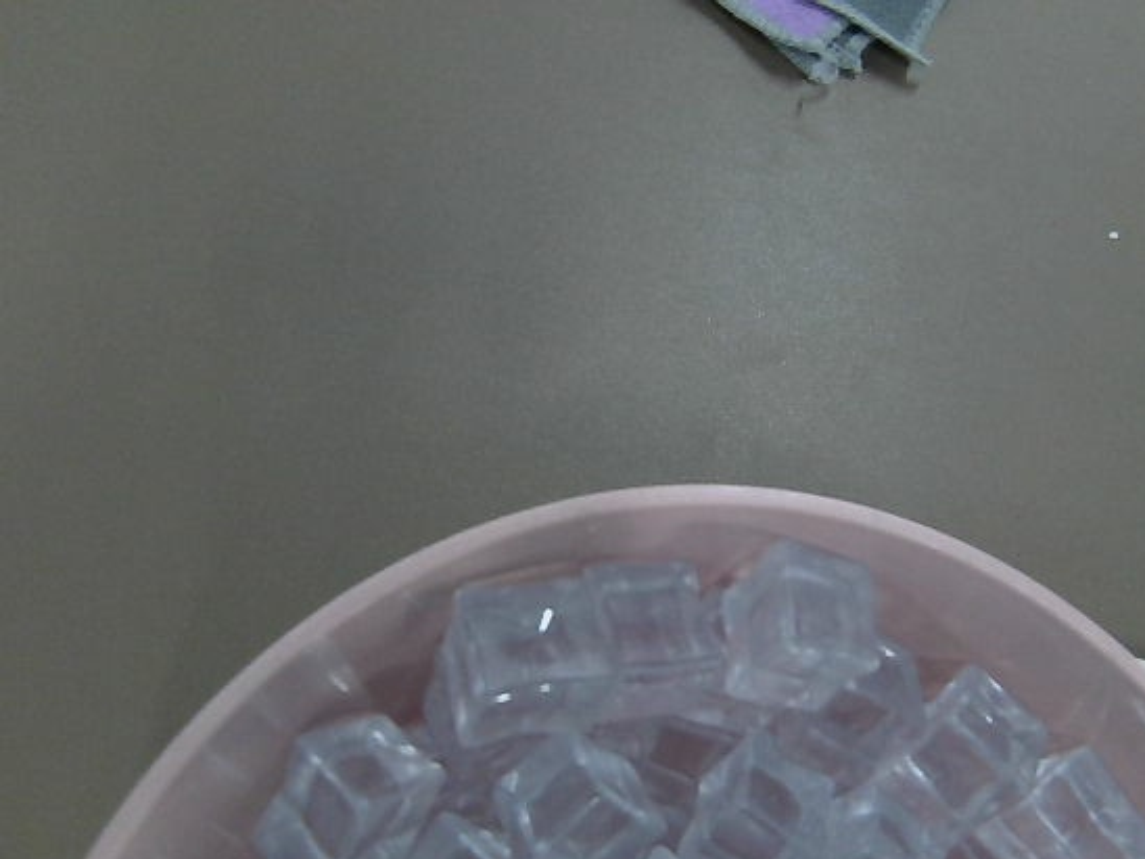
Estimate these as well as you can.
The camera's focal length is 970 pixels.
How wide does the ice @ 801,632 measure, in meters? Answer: I'd say 0.026 m.
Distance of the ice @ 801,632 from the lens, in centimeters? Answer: Depth: 17.0 cm.
